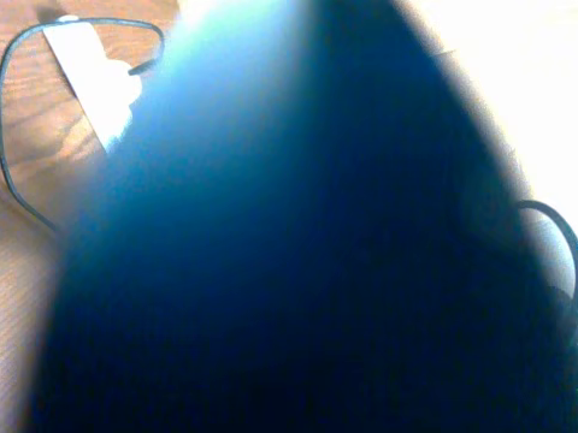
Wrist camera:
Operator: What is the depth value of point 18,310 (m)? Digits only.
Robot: 0.321
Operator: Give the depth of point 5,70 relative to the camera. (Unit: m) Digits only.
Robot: 0.365
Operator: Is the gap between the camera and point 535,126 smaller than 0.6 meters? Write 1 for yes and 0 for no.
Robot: 0
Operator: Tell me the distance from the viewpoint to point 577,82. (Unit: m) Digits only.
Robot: 0.711
